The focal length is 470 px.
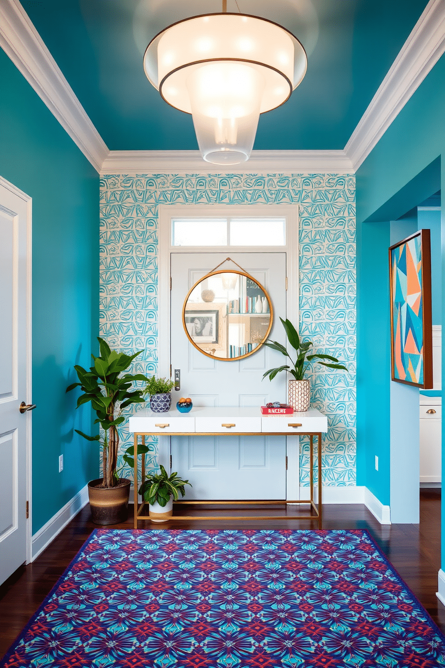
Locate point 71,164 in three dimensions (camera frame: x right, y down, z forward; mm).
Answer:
(-1063, -1189, 3285)

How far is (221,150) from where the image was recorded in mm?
1979

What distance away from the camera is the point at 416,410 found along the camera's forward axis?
3.39m

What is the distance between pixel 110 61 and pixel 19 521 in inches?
102

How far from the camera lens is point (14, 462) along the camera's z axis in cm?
250

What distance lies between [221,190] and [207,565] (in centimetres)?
281

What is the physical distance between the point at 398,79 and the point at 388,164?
516 mm

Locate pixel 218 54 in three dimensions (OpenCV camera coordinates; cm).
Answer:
(-1, -101, 168)

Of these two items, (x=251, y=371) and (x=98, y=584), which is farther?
(x=251, y=371)

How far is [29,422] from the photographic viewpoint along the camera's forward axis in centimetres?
265

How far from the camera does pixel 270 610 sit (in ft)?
7.39

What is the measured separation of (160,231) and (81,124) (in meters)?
0.99

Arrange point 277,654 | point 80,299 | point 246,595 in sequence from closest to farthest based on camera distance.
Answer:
1. point 277,654
2. point 246,595
3. point 80,299

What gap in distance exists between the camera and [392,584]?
2500 mm

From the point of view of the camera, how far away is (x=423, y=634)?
6.73ft

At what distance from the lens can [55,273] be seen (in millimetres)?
3049

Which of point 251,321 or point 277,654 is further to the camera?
point 251,321

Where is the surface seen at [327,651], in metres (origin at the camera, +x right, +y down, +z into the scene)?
(0.44, 1.33, 1.95)

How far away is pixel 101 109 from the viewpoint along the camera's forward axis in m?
3.15

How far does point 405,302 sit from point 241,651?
2.27 metres

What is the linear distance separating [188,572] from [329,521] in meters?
1.24

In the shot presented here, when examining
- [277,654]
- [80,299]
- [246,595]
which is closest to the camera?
[277,654]

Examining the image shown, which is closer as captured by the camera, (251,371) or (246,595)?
(246,595)
